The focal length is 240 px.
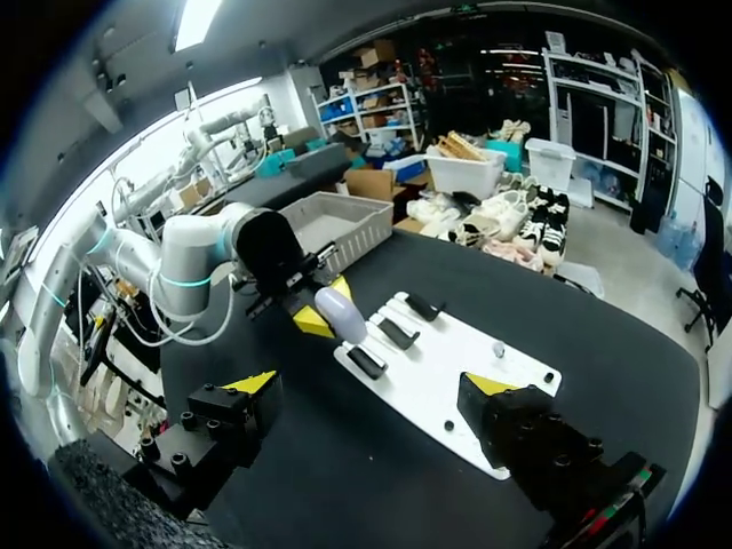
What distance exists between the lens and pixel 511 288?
1.214 feet

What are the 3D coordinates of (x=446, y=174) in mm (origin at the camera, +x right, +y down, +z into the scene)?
(404, -604, 1149)

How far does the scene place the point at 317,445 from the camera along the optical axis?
0.847 feet

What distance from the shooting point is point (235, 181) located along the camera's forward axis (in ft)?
7.923

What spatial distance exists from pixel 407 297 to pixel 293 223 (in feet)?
1.685

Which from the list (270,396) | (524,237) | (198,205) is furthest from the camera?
(198,205)

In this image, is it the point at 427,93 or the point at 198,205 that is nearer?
the point at 198,205

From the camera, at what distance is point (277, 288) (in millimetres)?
255

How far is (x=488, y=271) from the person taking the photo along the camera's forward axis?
16.26 inches

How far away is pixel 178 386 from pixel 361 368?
0.423m

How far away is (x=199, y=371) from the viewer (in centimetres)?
39.1

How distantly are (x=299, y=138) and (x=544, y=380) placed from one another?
385.1 centimetres

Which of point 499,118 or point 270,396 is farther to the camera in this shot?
point 499,118

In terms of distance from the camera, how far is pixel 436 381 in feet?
0.932

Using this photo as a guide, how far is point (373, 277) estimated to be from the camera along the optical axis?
47.7 centimetres

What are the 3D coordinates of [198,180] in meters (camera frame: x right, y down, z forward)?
(-2.545, -1.581, 2.631)

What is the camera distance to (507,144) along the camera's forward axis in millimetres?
1067

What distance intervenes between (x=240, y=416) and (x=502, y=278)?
1.437 feet

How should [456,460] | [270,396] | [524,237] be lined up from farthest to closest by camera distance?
1. [524,237]
2. [456,460]
3. [270,396]

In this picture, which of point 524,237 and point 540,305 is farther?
point 524,237

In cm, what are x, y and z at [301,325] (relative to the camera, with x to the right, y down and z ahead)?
(-6.6, 3.6, 22.0)

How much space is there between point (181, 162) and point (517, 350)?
4.811 feet

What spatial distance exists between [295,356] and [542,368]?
37.5cm
